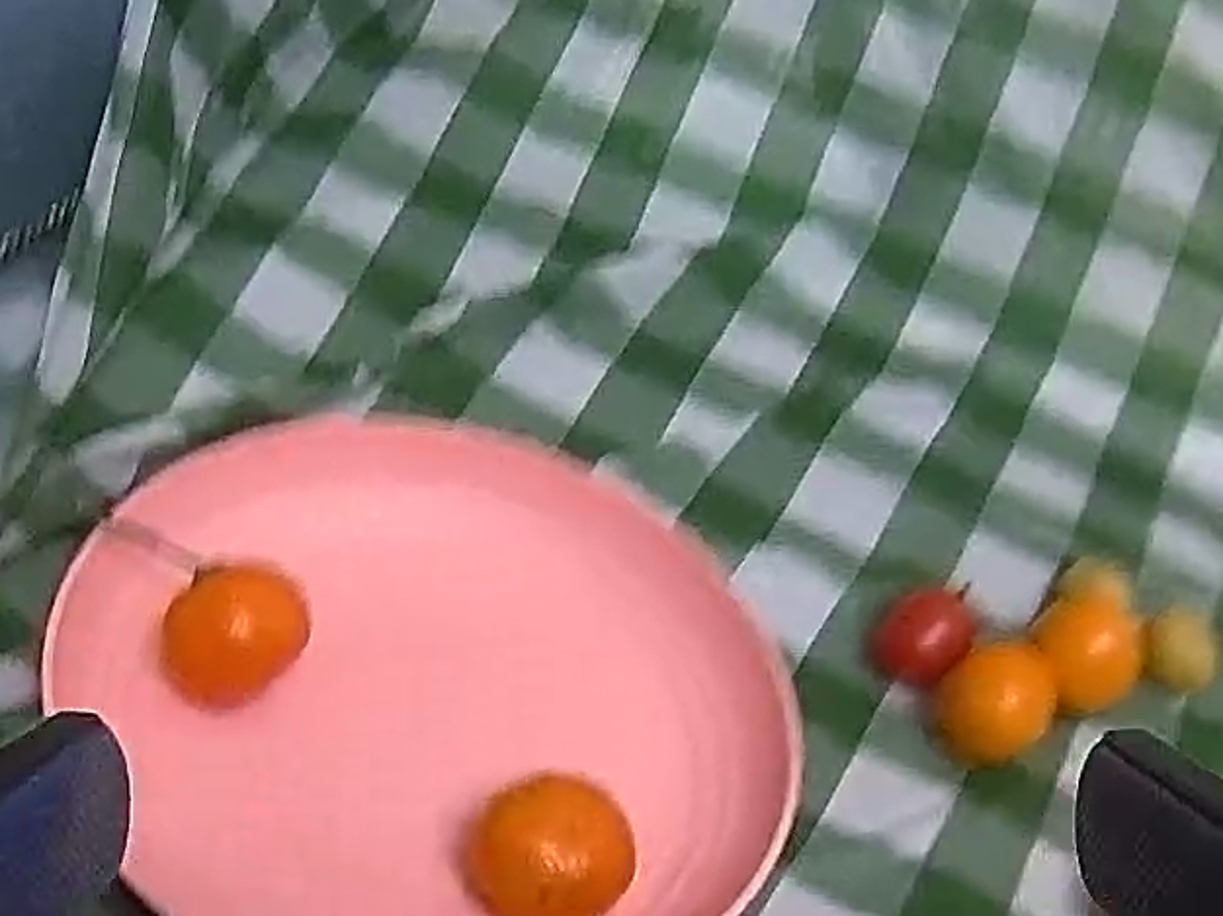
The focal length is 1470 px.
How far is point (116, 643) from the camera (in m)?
0.37
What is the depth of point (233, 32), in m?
0.52
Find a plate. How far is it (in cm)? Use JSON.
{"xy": [407, 528], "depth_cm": 43.2}
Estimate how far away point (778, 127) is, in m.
0.62
